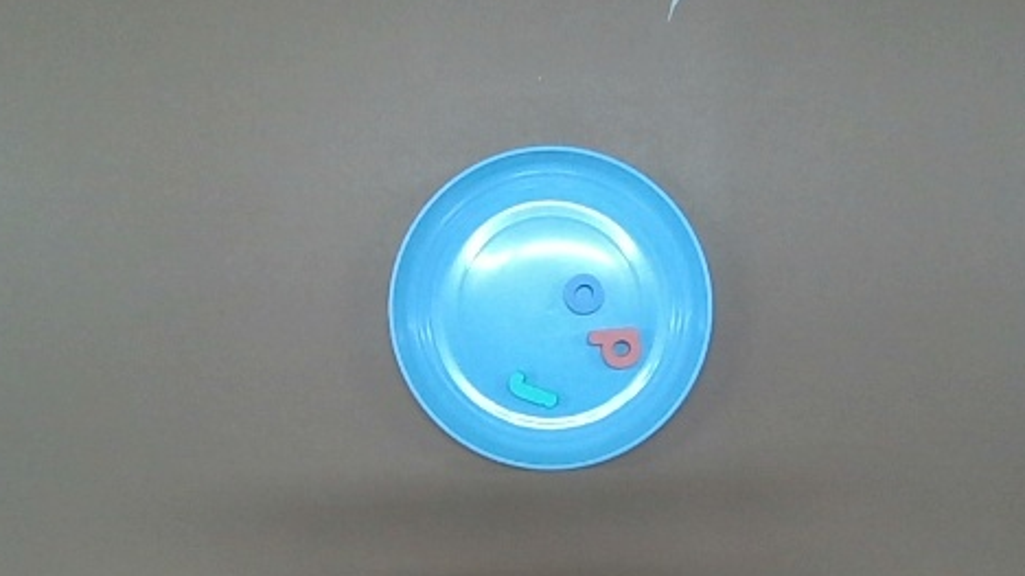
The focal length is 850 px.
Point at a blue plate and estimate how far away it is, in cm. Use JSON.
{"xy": [452, 244], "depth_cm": 53.3}
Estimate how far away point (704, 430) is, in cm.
54.8
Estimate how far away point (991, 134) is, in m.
0.530
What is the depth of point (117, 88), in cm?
53.8
